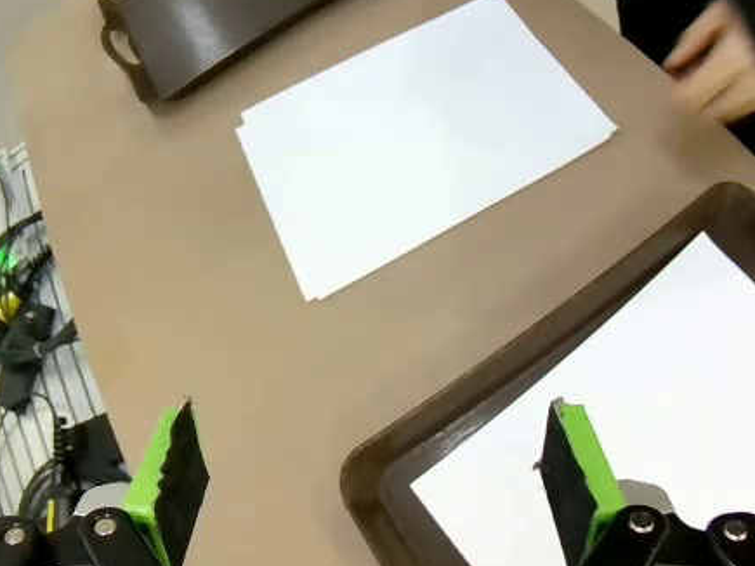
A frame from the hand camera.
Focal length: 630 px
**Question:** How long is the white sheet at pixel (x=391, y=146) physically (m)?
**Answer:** about 0.30 meters

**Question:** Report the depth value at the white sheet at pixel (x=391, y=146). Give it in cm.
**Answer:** about 56 centimeters

